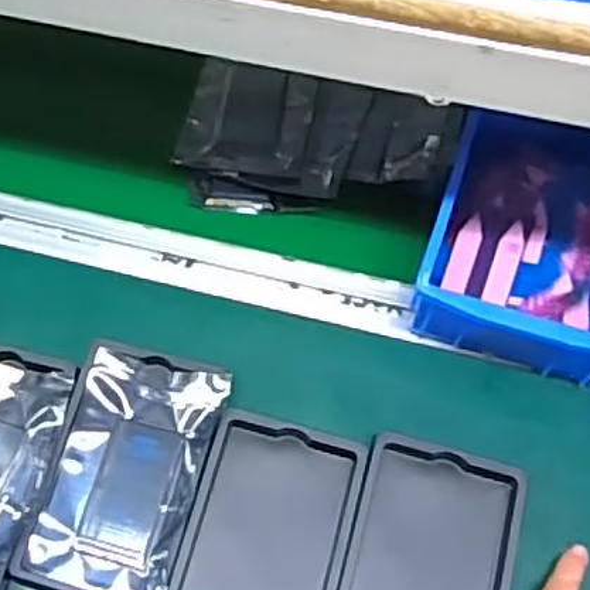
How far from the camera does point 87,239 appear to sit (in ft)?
1.97

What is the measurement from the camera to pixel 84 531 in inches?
19.16

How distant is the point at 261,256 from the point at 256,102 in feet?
0.41

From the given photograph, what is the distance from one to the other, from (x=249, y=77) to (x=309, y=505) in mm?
335

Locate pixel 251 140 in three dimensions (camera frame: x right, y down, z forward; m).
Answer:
(-0.034, -0.111, 0.635)

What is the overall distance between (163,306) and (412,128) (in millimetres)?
219

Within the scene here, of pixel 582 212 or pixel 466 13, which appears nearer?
pixel 466 13

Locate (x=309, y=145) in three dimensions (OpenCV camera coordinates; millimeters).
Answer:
(8, -106, 633)

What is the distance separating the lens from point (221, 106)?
651 mm

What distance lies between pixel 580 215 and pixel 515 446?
0.541 feet

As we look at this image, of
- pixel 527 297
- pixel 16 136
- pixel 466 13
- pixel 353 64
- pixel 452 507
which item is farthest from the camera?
pixel 16 136

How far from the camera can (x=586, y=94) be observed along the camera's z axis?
455mm

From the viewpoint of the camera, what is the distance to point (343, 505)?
0.51 metres

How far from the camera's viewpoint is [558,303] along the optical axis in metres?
0.57

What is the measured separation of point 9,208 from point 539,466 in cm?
40.3

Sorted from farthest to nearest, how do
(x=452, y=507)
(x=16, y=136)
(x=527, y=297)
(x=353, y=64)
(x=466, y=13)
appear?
(x=16, y=136) > (x=527, y=297) > (x=452, y=507) > (x=353, y=64) > (x=466, y=13)

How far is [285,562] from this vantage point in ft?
1.60

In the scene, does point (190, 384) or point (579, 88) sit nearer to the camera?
point (579, 88)

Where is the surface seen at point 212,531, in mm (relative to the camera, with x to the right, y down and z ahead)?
(-49, 140, 491)

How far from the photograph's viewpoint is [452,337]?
56.0 centimetres

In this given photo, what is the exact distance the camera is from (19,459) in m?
0.50

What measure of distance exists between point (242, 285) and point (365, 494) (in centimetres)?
17.0

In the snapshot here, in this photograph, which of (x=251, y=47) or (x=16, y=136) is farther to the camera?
(x=16, y=136)
